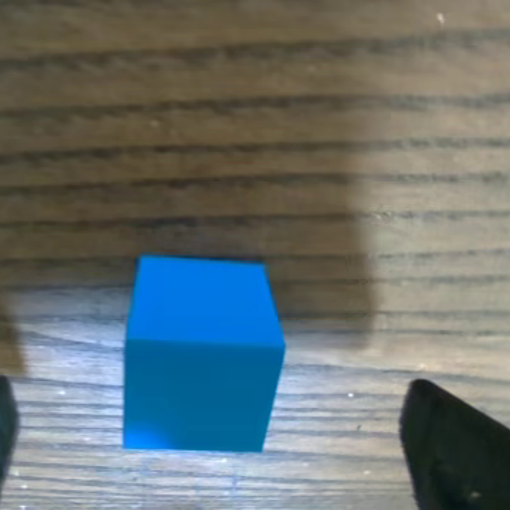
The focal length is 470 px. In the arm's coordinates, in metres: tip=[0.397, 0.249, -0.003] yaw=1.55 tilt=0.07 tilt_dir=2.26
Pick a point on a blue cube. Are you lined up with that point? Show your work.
Blue cube: pixel (203, 353)
Spot straight below the gripper: (209, 402)
Offset right in the image ≈ -0.001 m
Offset up in the image ≈ 0.023 m
Image right, in the arm's axes = (cos(yaw), sin(yaw)) = (cos(1.55), sin(1.55)) = (0.021, 1.000)
Image up, in the arm's axes = (-sin(yaw), cos(yaw)) = (-1.000, 0.021)
Move = offset right * image right + offset up * image up = -0.001 * (0.021, 1.000) + 0.023 * (-1.000, 0.021) = (-0.023, -0.001) m
Target = tip + move = (0.397, 0.249) + (-0.023, -0.001) = (0.374, 0.248) m
Distance to move = sqrt((-0.023)^2 + (-0.001)^2) = 0.023 m
Lined up (within 0.02 m)? 0.023 >= 0.02, so no
